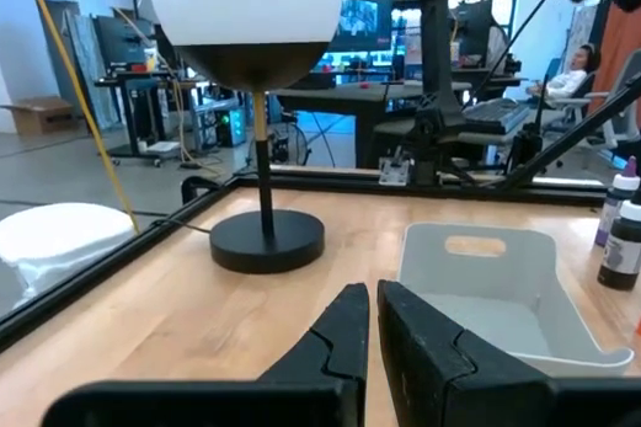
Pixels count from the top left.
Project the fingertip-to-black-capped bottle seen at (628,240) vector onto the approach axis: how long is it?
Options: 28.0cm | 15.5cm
28.0cm

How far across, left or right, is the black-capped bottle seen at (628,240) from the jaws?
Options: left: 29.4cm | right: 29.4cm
right: 29.4cm

